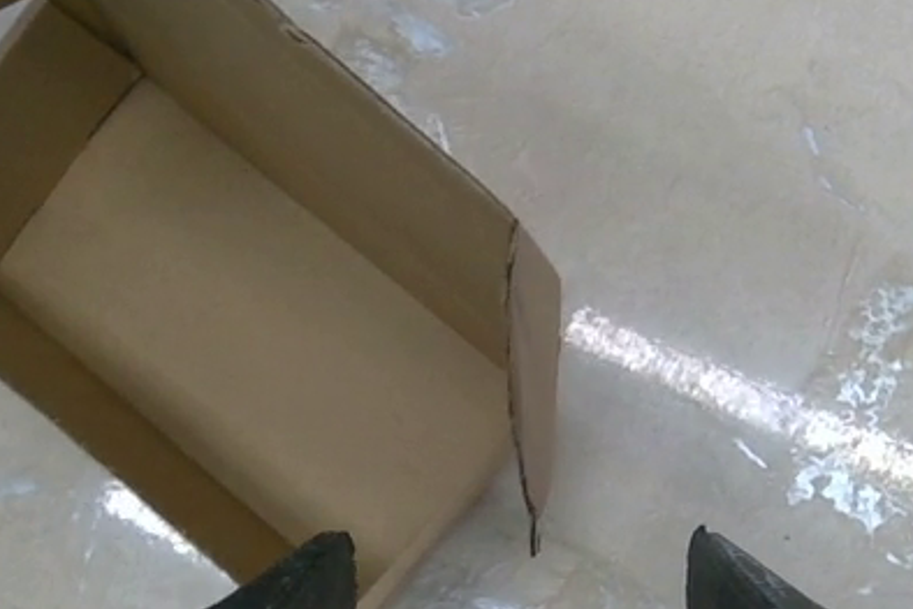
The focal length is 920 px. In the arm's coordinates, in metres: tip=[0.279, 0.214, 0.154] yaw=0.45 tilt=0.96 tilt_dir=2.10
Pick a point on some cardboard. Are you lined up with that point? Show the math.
Cardboard: pixel (165, 218)
Spot straight below the gripper: (567, 532)
Error right in the picture ≈ -0.132 m
Error up in the picture ≈ 0.103 m
Picture right, in the arm's axes = (cos(yaw), sin(yaw)) = (cos(0.45), sin(0.45)) = (0.900, 0.435)
Picture up, in the arm's axes = (-sin(yaw), cos(yaw)) = (-0.435, 0.900)
Move = error right * picture right + error up * picture up = -0.132 * (0.900, 0.435) + 0.103 * (-0.435, 0.900) = (-0.164, 0.035) m
Target = tip + move = (0.279, 0.214) + (-0.164, 0.035) = (0.115, 0.249) m
Distance to move = sqrt((-0.164)^2 + 0.035^2) = 0.168 m
Lined up (within 0.02 m)? 0.168 >= 0.02, so no
